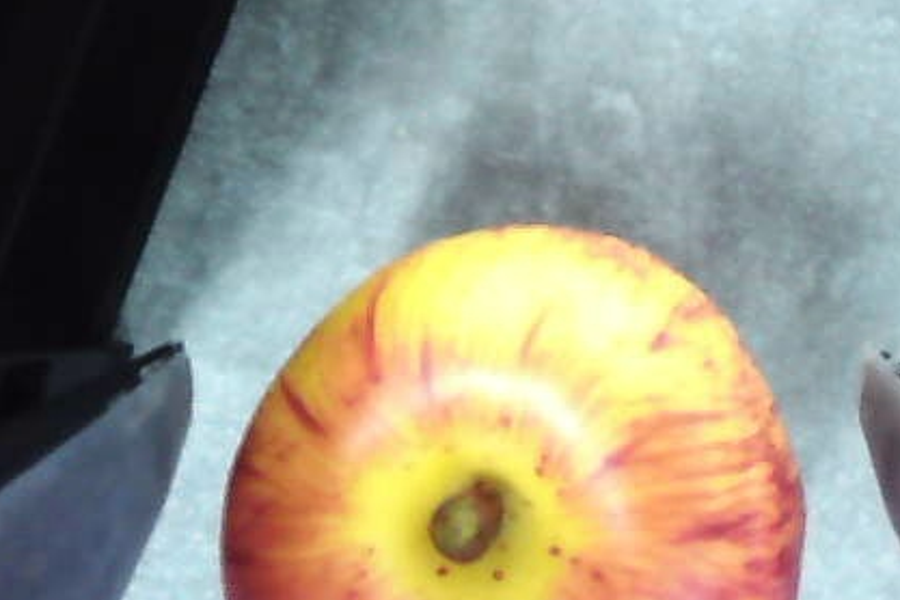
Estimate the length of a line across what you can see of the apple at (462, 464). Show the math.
Physical size ≈ 6.5 cm
Edges: (236, 464), (795, 464)
Apparent size = 795 − 236 = 559 px
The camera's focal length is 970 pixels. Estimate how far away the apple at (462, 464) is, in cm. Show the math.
Distance = focal length × physical size / apparent size = 970 × 6.5 / 559 = 11.3 cm
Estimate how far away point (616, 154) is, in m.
0.172
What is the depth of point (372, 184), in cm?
17.6
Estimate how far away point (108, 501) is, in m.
0.098
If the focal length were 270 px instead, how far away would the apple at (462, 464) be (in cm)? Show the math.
Distance = focal length × physical size / apparent size = 270 × 6.5 / 559 = 3.1 cm
